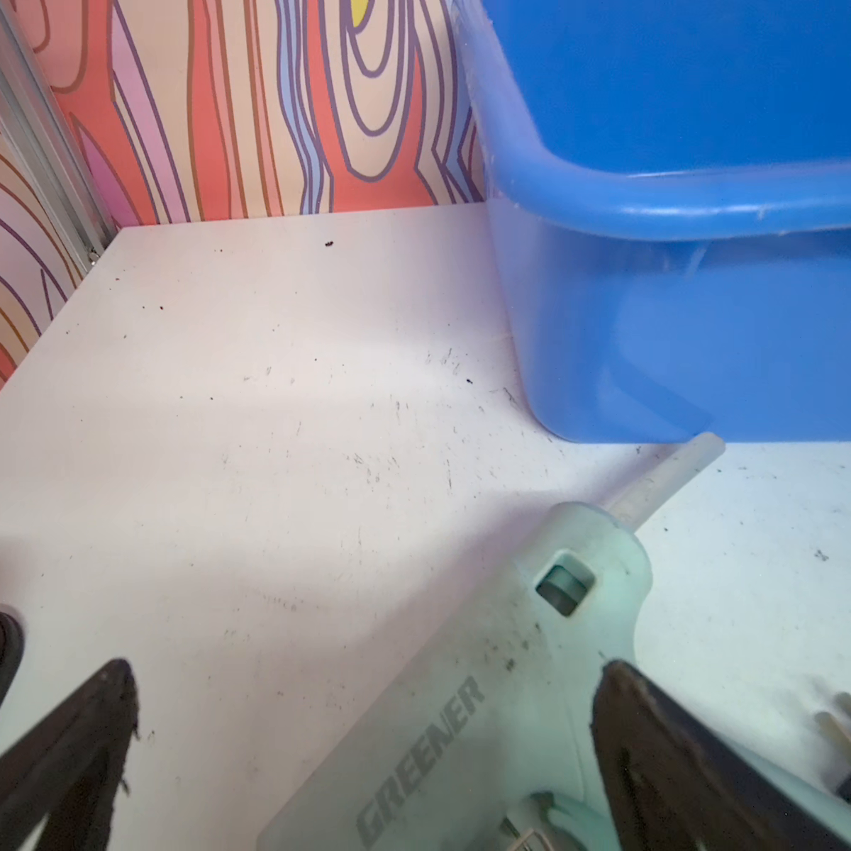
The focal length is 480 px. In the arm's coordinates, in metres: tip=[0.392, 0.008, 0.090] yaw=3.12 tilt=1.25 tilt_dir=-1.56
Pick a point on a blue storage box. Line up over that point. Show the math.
Blue storage box: at (764, 172)
Where the gripper would land: (378, 744)
Error right in the image ≈ 0.103 m
Error up in the image ≈ 0.089 m
Image right, in the arm's axes = (cos(yaw), sin(yaw)) = (cos(3.12), sin(3.12)) = (-1.000, 0.022)
Image up, in the arm's axes = (-sin(yaw), cos(yaw)) = (-0.022, -1.000)
Move = error right × image right + error up × image up = 0.103 × (-1.000, 0.022) + 0.089 × (-0.022, -1.000) = (-0.105, -0.087) m
Target = tip + move = (0.392, 0.008) + (-0.105, -0.087) = (0.287, -0.079) m
Distance to move = √((-0.105)² + (-0.087)²) = 0.136 m
Lined up already (within 0.02 m)? 0.136 ≥ 0.02, so no
